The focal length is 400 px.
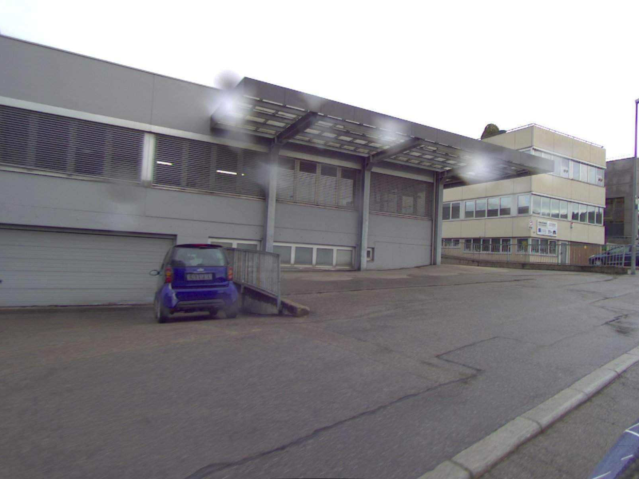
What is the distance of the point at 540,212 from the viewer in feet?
110

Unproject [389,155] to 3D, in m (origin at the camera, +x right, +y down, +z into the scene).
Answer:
(2.94, -3.37, 16.54)

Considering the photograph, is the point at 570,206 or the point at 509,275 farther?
the point at 570,206

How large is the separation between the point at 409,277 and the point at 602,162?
93.7ft

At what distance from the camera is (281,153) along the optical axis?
16115 mm

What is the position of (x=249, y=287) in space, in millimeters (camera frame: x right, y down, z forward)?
(-1744, 1159, 9878)

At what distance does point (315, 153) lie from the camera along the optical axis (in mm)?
16908

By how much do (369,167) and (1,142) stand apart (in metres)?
14.3

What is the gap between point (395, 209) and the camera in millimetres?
19004

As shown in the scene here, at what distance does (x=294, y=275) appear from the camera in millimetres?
14646

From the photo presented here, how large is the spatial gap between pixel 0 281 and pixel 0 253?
809mm

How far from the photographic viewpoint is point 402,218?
19142 mm

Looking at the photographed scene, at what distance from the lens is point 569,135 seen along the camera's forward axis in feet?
102

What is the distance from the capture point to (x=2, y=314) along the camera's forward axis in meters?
11.5

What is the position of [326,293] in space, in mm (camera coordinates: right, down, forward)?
(173, 1320, 10171)

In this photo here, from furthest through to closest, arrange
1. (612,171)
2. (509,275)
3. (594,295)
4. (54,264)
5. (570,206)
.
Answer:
(612,171)
(570,206)
(509,275)
(54,264)
(594,295)

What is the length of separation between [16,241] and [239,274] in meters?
7.45

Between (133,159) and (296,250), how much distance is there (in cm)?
694

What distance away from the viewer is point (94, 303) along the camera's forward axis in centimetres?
1318

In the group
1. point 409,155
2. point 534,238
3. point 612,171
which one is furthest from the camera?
point 612,171

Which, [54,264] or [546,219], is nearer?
[54,264]

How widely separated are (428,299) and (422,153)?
377 inches

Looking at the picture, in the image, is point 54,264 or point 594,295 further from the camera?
point 54,264
